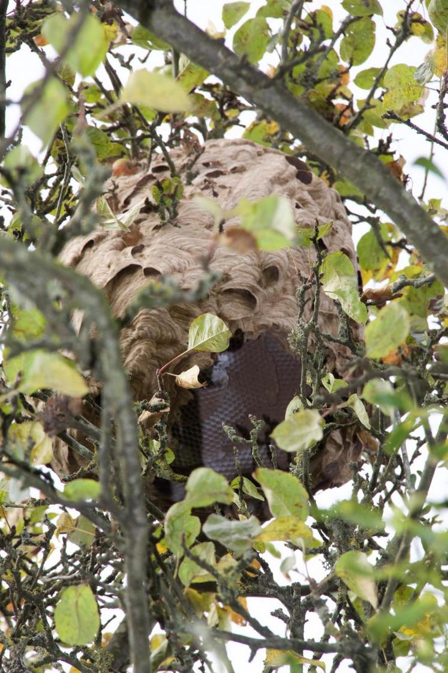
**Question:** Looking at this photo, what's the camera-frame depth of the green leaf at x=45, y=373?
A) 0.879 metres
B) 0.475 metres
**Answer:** A) 0.879 metres

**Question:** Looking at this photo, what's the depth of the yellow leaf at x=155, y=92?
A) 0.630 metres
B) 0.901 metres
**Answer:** B) 0.901 metres

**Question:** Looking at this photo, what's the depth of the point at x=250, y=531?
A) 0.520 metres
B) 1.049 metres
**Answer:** B) 1.049 metres

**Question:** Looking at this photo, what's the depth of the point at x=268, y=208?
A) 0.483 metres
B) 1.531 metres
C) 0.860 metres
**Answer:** C) 0.860 metres

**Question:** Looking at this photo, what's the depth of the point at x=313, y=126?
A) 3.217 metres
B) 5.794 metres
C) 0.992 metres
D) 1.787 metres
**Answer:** C) 0.992 metres

